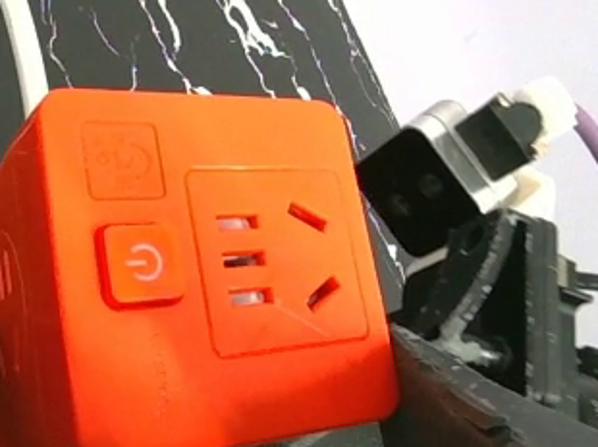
> Less than 5.5 cm from the camera: is that where the orange cube plug near (170,261) is? True or false?
False.
> ok so pixel (47,293) and pixel (332,189), which one is further away from the camera in this shot
pixel (332,189)
> how far away is pixel (363,388) from the camera in this shot
(Unit: centimeters) Digits only.
12.9
> Estimate the distance from the camera to pixel (18,214). (Unit: centimeters) Digits only.
12.1
> Looking at this photo, what's the depth of pixel (382,272)? (Unit: centimeters) Digits only.
36.3
> Give an estimate of the distance between the orange cube plug near (170,261) and pixel (18,214). (Unit: centimeters) Digits only.
2.8
